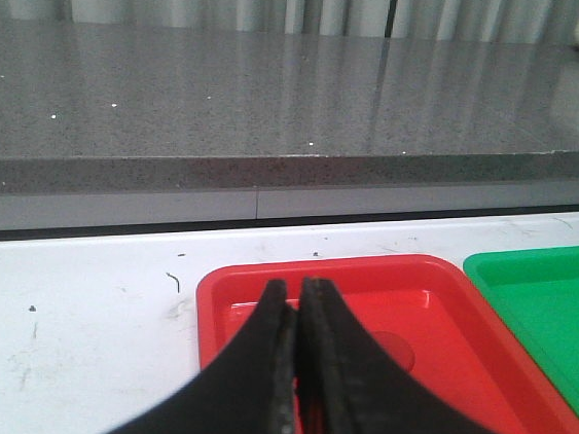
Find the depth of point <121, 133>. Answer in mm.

589 mm

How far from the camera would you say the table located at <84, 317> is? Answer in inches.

18.4 in

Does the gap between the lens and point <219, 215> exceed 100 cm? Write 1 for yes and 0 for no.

0

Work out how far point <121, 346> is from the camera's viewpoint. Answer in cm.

43.9 cm

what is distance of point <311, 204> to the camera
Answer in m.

0.620 m

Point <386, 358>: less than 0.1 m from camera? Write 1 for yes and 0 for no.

1

